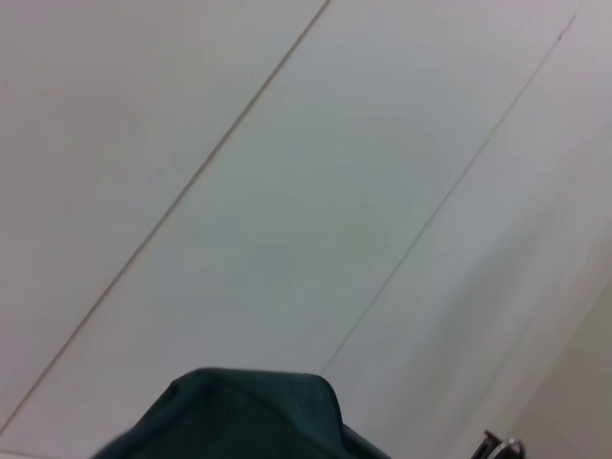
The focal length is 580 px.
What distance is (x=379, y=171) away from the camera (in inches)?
26.00

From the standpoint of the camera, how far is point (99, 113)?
1.325 ft

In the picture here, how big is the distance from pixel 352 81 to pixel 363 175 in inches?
4.59

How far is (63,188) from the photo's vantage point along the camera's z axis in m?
0.410

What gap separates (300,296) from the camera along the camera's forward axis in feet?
2.169

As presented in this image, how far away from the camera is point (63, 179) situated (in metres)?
0.407

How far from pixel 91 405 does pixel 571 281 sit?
4.102ft

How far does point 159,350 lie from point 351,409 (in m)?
0.431

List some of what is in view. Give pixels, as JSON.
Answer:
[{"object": "bag", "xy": [239, 417]}]

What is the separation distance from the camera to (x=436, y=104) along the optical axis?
26.97 inches

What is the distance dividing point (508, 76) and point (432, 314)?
38.1cm

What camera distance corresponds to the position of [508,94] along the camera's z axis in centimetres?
79.6

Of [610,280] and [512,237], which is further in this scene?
[610,280]

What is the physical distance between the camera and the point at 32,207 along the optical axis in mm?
401

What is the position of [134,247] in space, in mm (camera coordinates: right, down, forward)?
(-134, 12, 472)

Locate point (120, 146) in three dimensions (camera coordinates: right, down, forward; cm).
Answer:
(-13.0, -6.2, 42.5)

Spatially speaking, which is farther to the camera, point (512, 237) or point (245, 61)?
point (512, 237)
